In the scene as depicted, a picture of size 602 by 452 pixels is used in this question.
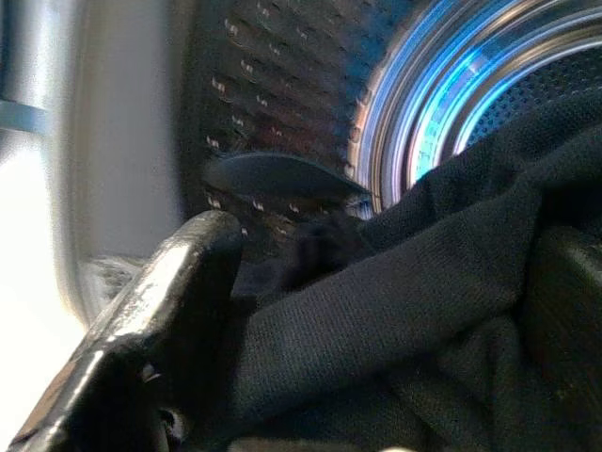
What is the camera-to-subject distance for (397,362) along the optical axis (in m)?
0.074

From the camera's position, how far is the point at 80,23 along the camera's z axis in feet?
0.681

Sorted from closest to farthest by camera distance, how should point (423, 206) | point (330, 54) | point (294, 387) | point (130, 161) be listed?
point (294, 387) < point (423, 206) < point (130, 161) < point (330, 54)

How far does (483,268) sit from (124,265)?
19.5cm

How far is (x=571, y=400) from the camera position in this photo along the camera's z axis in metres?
0.068

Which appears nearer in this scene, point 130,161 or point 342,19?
point 130,161

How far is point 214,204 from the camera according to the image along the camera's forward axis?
363 mm

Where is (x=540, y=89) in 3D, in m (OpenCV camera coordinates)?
(0.339, -0.191, 0.542)

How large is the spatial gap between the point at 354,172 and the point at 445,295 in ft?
1.856

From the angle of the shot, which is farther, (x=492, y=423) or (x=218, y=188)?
(x=218, y=188)

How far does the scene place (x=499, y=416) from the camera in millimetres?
73

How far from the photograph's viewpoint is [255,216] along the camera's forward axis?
454 mm

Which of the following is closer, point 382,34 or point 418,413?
point 418,413

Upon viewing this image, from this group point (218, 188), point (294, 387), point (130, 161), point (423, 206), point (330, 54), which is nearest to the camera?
point (294, 387)

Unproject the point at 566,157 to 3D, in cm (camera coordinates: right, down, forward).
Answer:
(5.1, -1.3, 7.3)

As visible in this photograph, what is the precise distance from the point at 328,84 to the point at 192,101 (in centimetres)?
27.7

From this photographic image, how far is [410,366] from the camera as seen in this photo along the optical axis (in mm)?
76

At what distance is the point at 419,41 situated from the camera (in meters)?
0.555

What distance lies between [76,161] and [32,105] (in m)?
0.034

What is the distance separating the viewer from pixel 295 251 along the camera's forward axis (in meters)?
0.108

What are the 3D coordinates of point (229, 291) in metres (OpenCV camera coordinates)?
(-0.016, 0.015, 0.085)

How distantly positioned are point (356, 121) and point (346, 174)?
0.281 ft
